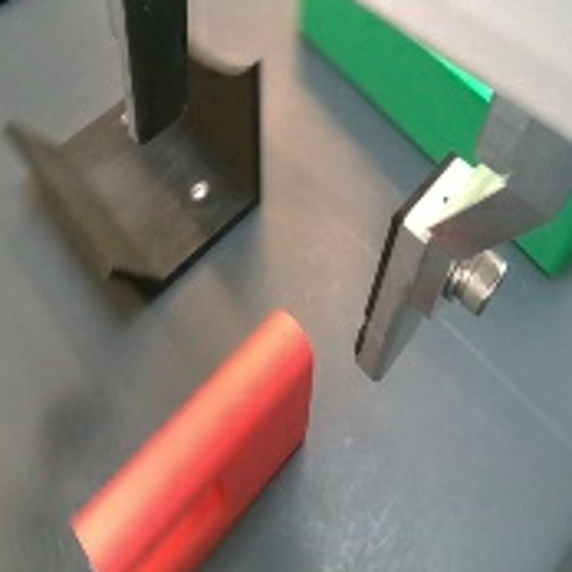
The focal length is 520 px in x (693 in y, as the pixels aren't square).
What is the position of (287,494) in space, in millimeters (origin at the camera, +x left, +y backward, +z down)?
(-1, -237, 73)

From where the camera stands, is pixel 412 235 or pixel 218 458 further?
pixel 218 458

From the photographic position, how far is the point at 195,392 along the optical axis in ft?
0.854

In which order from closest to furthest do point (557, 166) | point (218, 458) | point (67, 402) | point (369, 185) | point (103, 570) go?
1. point (557, 166)
2. point (103, 570)
3. point (218, 458)
4. point (67, 402)
5. point (369, 185)

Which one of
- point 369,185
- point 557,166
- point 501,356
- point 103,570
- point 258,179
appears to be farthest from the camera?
point 369,185

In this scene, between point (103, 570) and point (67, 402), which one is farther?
point (67, 402)

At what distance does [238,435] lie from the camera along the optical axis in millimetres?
189

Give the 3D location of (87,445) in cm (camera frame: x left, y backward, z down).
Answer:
(9.9, -24.4, 5.9)

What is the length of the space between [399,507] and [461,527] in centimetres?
2.7

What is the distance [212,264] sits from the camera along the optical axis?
30.0cm

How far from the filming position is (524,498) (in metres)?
0.242

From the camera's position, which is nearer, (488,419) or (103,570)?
(103,570)

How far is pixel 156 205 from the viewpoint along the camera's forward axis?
0.311 meters

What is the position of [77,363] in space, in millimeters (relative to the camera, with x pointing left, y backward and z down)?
(112, -265, 31)

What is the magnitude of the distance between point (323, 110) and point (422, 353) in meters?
0.155

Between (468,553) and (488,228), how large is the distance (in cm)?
16.2

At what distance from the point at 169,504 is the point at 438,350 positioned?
0.162 m

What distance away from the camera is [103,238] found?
26.9 cm

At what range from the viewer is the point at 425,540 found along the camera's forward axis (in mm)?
231

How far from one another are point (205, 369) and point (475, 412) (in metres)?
0.135

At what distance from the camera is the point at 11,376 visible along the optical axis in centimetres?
26.0

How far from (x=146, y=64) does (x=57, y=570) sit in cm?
16.8

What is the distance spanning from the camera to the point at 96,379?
26.1cm
